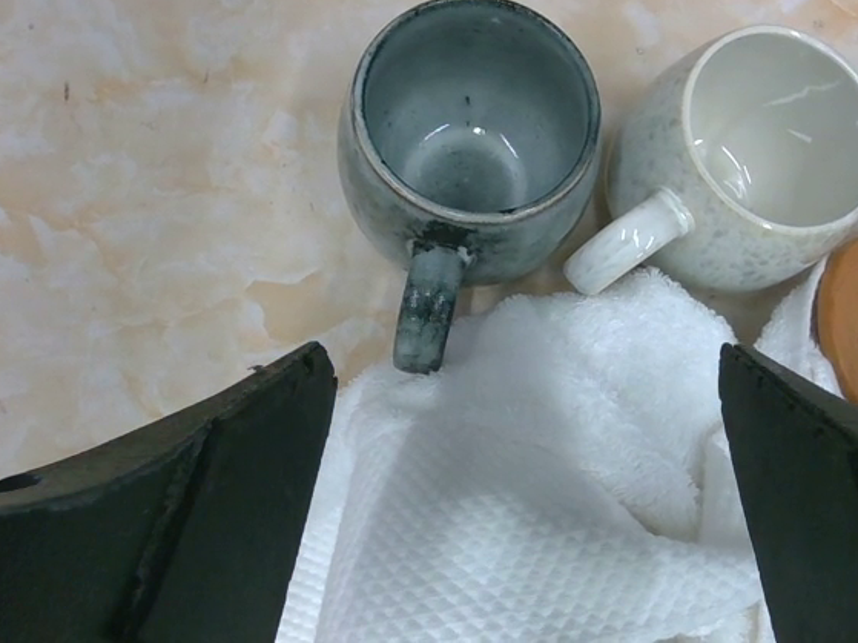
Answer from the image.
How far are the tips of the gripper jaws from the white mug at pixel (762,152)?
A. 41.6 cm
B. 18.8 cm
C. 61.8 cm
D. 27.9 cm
B
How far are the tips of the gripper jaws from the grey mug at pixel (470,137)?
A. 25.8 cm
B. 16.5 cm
B
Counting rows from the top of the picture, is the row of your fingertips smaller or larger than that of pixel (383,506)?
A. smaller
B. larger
A
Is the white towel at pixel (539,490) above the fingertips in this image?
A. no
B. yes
A
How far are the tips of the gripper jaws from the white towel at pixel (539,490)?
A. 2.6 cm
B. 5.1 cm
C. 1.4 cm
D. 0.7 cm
B
